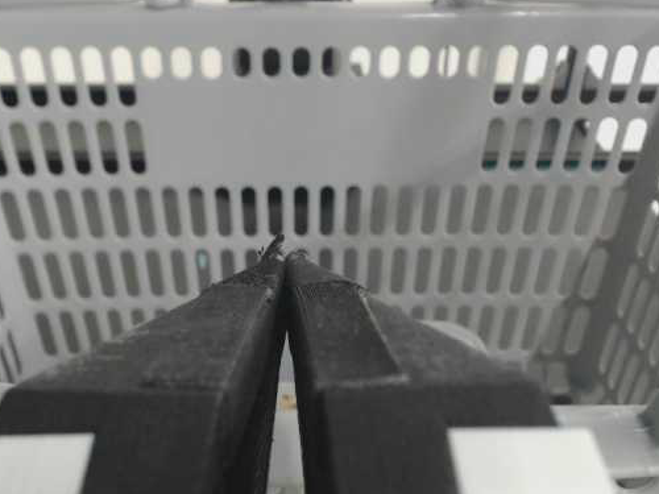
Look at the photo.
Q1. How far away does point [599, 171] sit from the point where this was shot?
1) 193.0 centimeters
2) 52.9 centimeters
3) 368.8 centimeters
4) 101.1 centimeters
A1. 2

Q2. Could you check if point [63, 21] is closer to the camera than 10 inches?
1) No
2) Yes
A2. 1

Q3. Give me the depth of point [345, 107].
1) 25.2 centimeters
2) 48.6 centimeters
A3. 2

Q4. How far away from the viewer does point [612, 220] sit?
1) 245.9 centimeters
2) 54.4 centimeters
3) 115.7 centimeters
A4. 2

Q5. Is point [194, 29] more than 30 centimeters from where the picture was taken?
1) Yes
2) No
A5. 1

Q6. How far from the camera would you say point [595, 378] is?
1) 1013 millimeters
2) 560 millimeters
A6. 2

